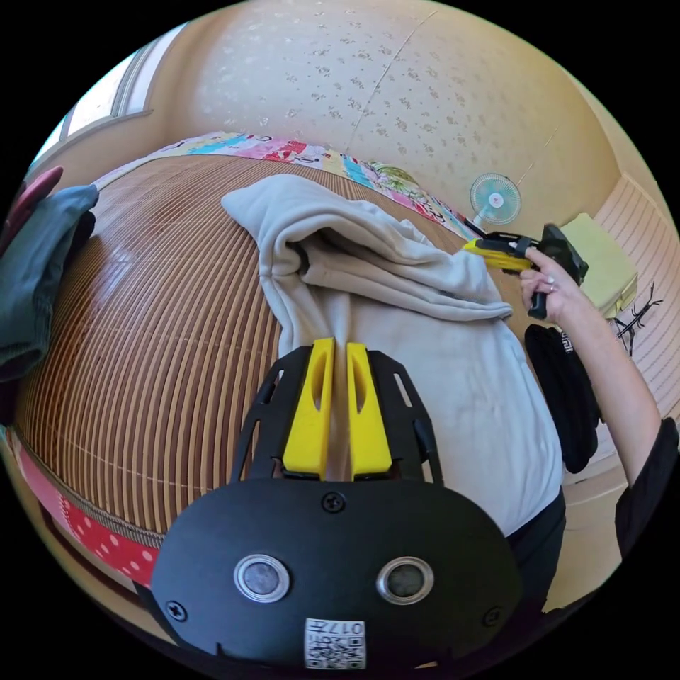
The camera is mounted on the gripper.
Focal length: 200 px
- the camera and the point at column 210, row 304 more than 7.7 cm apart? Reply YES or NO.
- YES.
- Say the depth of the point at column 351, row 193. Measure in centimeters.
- 62.7 cm.
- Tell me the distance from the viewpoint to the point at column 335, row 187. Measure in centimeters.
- 60.5 cm.
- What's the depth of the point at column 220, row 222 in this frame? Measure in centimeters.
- 26.6 cm.
